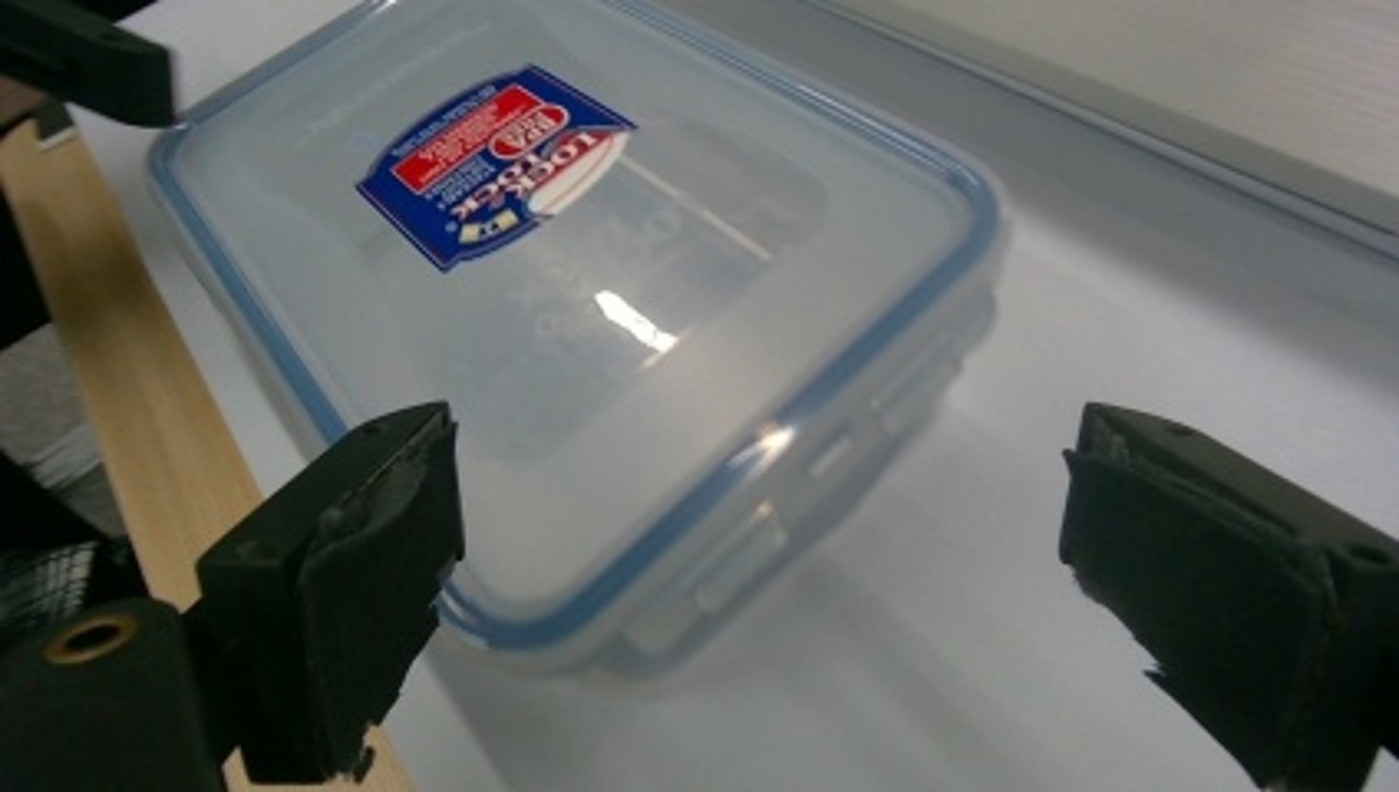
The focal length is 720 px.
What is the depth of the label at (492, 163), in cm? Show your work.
Actual size: about 5.0 cm
Opposite edges: (403, 235), (581, 93)
Apparent size = sqrt((581 - 403)^2 + (235 - 93)^2) = 228 px
Depth = focal length * actual size / apparent size = 720 * 5.0 / 228 = 15.8 cm
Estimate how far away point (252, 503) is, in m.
0.211
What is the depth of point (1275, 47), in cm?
20.1
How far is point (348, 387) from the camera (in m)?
0.129
